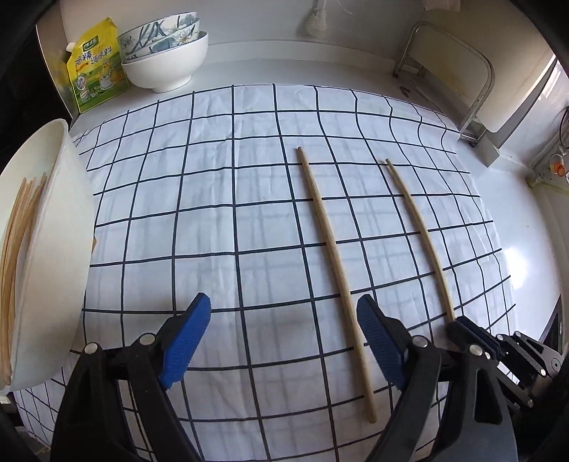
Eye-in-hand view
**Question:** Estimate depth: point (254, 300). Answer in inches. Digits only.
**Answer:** 5.4

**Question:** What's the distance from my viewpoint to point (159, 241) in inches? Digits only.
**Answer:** 5.8

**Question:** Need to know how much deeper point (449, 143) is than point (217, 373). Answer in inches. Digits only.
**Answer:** 4.5

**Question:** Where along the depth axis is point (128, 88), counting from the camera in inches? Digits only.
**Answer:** 9.8

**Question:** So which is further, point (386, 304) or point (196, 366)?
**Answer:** point (386, 304)

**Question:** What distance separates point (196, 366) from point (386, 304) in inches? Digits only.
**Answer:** 5.5

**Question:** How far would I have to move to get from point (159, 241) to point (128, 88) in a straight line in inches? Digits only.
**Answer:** 13.9

